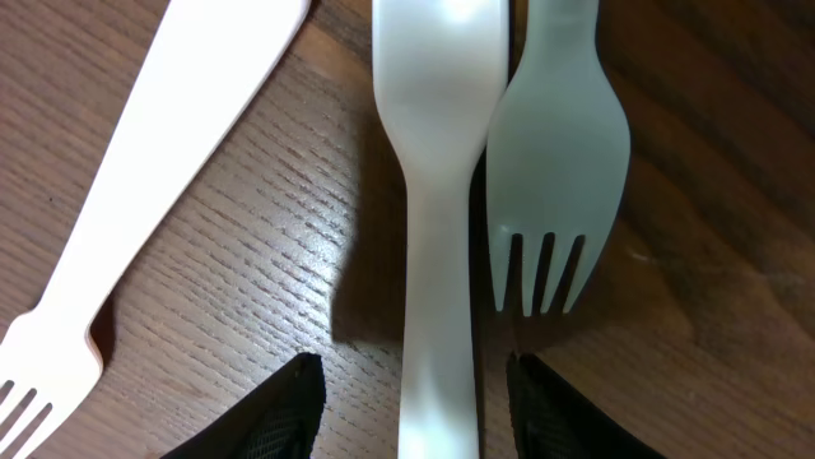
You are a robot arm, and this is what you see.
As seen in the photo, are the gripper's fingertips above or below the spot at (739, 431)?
The gripper's fingertips appear above the spot at (739, 431) in the photo.
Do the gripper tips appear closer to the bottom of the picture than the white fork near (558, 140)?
Yes.
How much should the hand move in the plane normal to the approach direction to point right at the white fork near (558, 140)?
The alignment correction needed for the white fork near (558, 140) in the gripper's frame is 0.029m right and 0.053m up.
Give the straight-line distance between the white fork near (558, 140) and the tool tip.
Measured at the fingertips, my distance to the white fork near (558, 140) is 0.061m.
